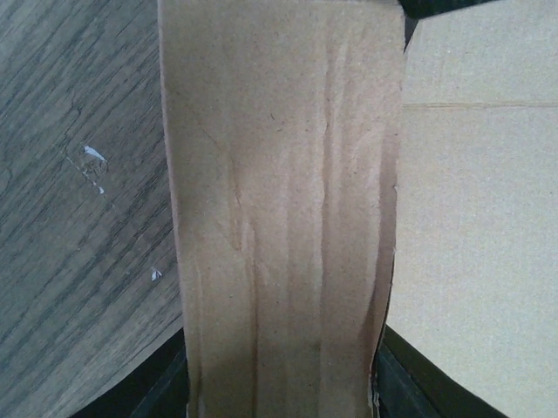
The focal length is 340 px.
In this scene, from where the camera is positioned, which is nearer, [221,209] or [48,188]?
[221,209]

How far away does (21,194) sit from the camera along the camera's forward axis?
16.2 cm

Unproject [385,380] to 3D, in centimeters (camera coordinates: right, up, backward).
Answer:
(2.2, -3.6, -7.3)

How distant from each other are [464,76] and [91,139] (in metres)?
0.173

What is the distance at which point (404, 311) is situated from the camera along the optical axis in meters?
0.160

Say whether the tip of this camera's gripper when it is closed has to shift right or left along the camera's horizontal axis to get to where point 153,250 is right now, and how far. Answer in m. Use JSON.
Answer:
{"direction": "left", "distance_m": 0.062}

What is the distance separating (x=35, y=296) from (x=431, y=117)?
20.6 cm

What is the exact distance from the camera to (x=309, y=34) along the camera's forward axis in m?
0.066

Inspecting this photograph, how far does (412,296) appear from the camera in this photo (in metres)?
0.159

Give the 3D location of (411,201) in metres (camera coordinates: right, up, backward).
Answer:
(0.059, 0.005, -0.156)

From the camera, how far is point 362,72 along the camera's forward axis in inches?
2.66

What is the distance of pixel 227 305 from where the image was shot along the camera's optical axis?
7.2 centimetres

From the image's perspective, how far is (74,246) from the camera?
0.163m

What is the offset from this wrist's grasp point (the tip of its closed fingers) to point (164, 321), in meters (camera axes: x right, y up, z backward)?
(-0.058, -0.018, -0.069)

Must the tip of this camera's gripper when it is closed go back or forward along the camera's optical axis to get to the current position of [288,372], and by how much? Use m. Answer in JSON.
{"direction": "back", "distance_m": 0.021}

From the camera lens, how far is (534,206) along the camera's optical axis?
0.507 feet

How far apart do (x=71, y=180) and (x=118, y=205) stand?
0.084ft

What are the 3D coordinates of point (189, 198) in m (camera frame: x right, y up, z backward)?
(-0.019, 0.003, -0.069)

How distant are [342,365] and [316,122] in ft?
0.172

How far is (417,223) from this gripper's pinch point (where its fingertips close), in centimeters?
9.2

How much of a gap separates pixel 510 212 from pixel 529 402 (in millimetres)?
92

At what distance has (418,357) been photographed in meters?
0.068

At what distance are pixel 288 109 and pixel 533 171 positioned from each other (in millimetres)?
141

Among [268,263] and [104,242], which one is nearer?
[268,263]

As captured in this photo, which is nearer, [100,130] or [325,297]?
[325,297]
